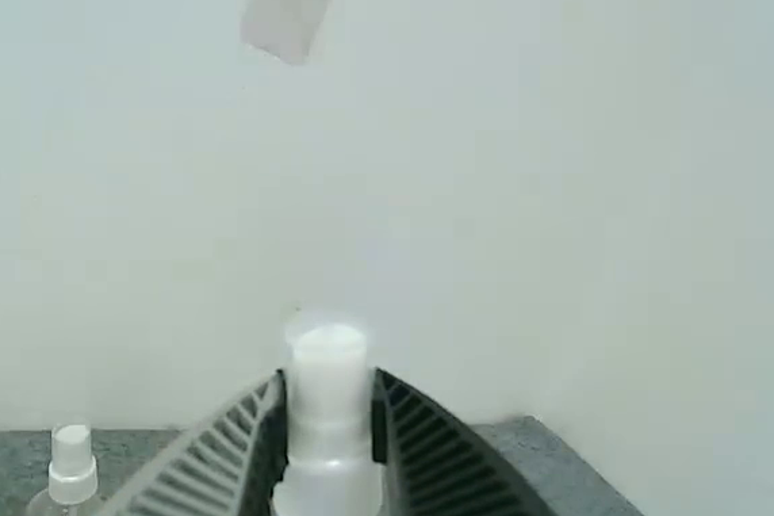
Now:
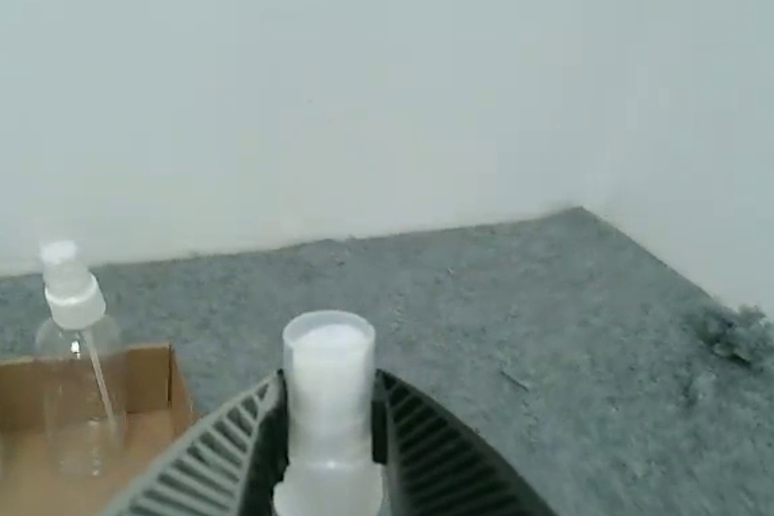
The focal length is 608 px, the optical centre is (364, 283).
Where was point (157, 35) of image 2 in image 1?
[182, 244]
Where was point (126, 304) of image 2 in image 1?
[100, 471]
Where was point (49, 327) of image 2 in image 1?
[41, 498]
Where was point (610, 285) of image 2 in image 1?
[556, 498]
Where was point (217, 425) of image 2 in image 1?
on the gripper
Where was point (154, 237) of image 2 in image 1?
[138, 408]
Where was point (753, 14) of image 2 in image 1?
[679, 275]
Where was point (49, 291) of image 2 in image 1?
[53, 467]
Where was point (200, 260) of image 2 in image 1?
[176, 434]
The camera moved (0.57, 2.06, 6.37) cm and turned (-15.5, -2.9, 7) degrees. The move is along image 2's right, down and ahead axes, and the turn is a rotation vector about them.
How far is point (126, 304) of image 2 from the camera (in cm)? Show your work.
Match in image 1: (100, 471)
Lens distortion: small
Without the rotation = (100, 471) rotated by (15.5, 2.9, -7) degrees = (161, 326)
Parallax in x = 161 - 126 = 35 px
Pixels from centre = 161 - 364 = -203 px
Depth = (focal length * move right - pixels from centre * move ahead) / parallax = (608 * 0.57 - (-203) * 6.37) / 35 = (346.56 - (-1293.11)) / 35 = 1639.67 / 35 = 46.8 cm
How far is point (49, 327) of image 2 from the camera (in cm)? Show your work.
Match in image 1: (41, 498)
Lens distortion: small
Without the rotation = (41, 498) rotated by (15.5, 2.9, -7) degrees = (114, 355)
Parallax in x = 114 - 49 = 65 px
Pixels from centre = 114 - 364 = -250 px
Depth = (focal length * move right - pixels from centre * move ahead) / parallax = (608 * 0.57 - (-250) * 6.37) / 65 = (346.56 - (-1592.5)) / 65 = 1939.06 / 65 = 29.8 cm
